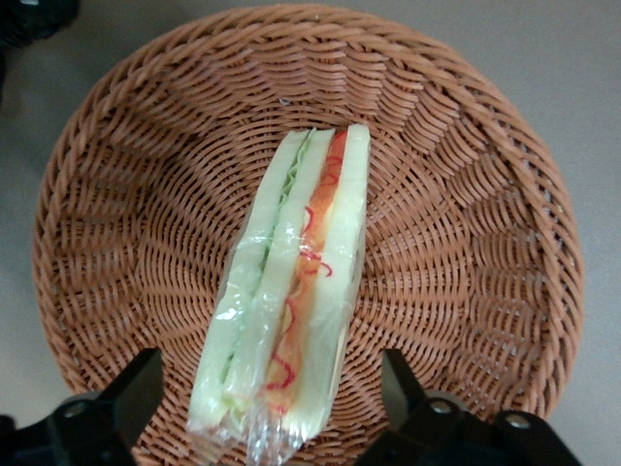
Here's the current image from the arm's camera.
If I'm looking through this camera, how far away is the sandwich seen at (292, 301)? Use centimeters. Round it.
14 centimeters.

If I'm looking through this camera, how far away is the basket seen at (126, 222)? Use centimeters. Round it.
24 centimeters.

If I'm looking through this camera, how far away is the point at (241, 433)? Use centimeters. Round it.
12 centimeters.

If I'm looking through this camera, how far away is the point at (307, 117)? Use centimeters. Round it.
22 centimeters.

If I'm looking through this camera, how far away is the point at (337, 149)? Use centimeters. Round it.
19 centimeters.

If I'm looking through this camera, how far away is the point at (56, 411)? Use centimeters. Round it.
10 centimeters.

